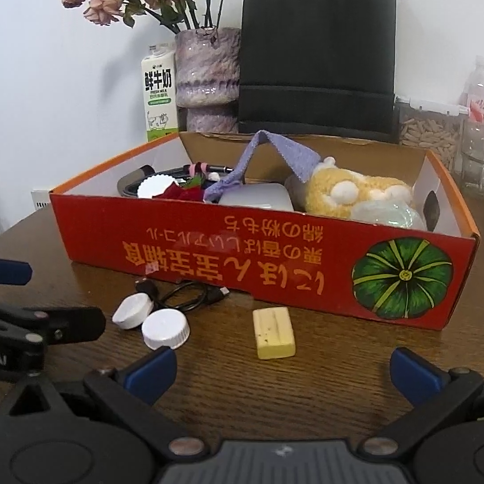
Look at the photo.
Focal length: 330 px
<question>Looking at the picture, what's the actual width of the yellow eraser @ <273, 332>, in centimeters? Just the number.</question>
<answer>2.2</answer>
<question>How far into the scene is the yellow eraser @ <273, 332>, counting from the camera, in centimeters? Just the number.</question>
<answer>18.5</answer>
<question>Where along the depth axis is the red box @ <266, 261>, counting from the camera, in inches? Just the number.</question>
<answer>8.0</answer>
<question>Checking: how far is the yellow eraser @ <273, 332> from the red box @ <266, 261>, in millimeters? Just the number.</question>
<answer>44</answer>
